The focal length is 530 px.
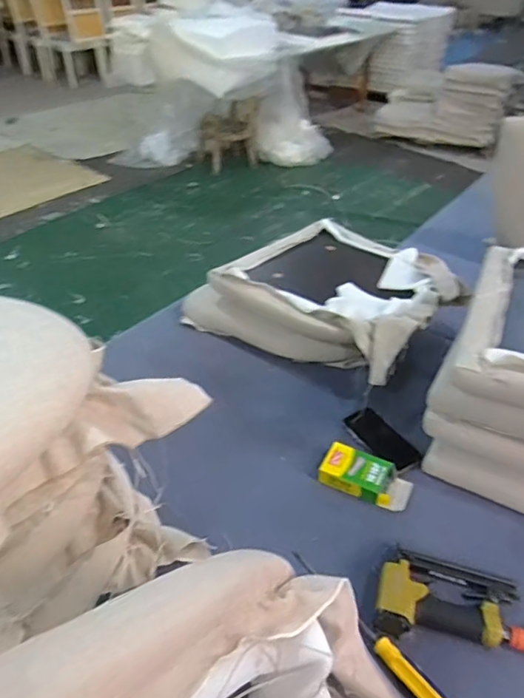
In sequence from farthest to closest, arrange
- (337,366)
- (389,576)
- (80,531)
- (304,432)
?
1. (337,366)
2. (304,432)
3. (389,576)
4. (80,531)

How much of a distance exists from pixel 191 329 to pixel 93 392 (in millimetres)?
696

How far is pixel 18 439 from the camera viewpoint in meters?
0.539

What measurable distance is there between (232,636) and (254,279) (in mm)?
915

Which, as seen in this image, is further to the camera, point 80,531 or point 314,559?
point 314,559

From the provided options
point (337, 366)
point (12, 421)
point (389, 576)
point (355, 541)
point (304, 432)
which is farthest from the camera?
point (337, 366)

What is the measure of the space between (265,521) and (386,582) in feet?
0.735

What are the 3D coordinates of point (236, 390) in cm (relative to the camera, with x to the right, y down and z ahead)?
(-5.5, 8.8, 114.4)

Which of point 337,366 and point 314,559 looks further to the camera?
point 337,366

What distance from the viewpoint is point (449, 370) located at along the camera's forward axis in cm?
86.3

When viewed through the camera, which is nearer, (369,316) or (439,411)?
(439,411)

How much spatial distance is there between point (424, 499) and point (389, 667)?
0.952ft

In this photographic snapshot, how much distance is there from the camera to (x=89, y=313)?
2.712 metres

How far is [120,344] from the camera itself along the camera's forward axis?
1.239 m

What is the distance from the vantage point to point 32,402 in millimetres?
562

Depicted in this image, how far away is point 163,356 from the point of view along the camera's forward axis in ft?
4.001

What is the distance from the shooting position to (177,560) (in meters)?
0.822

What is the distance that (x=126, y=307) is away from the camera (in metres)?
2.686

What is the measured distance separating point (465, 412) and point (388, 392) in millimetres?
253

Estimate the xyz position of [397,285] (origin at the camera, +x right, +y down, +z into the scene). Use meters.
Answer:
(0.315, -0.148, 1.244)

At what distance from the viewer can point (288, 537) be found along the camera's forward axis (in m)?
0.880

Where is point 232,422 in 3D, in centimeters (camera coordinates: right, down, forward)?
(-5.8, 14.7, 106.4)

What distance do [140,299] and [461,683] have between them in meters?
2.333
